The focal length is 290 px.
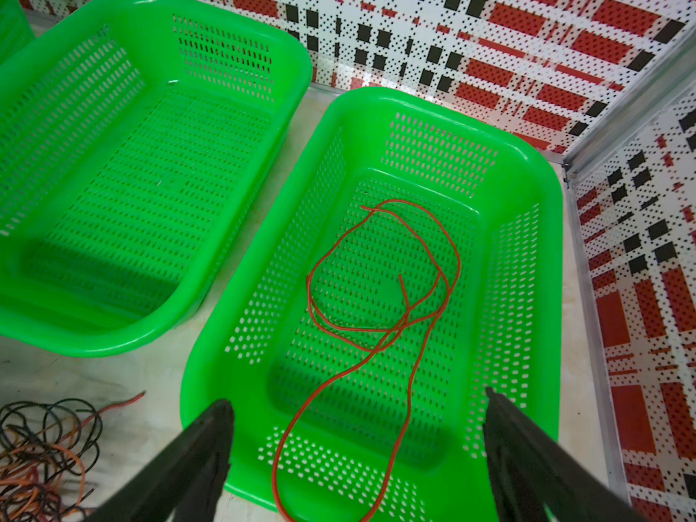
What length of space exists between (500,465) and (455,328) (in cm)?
26.4

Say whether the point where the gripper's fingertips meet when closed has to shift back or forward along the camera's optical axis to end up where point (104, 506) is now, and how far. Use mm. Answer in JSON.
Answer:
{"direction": "back", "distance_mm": 34}

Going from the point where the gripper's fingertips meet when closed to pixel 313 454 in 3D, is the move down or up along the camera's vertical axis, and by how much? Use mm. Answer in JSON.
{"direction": "down", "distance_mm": 95}

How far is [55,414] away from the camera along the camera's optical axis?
0.269m

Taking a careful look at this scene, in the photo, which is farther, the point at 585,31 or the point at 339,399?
the point at 585,31

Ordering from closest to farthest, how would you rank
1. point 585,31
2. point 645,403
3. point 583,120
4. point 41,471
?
1. point 41,471
2. point 645,403
3. point 585,31
4. point 583,120

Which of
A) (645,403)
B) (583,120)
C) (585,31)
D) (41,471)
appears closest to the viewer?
(41,471)

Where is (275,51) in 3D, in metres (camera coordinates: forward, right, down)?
(0.365, -0.091, -0.245)

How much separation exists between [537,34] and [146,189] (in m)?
0.537

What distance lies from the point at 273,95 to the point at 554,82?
1.347ft

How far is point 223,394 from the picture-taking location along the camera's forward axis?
8.78 inches

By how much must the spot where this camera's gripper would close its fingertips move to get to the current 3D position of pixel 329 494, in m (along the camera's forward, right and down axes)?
(0.096, -0.015, 0.092)

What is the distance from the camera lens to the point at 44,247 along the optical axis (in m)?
0.321

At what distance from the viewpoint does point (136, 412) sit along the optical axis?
27.6 cm

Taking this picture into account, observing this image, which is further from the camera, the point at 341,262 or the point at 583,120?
the point at 583,120

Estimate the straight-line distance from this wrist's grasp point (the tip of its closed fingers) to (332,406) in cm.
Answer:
20.9

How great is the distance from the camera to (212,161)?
38.7cm

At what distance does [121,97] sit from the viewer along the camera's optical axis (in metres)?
0.383

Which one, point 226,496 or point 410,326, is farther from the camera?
point 410,326

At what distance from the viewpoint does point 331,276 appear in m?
0.339

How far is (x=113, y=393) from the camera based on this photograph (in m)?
0.280

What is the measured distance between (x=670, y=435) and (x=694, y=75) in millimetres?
390

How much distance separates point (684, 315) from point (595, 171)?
25.4cm

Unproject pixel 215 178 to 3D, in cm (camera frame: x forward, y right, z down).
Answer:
(37.8, -16.9, -9.9)

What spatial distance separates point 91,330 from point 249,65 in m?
0.345

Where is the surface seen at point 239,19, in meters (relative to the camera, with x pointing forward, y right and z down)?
(0.359, -0.134, -0.278)

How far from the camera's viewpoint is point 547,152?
50.0 centimetres
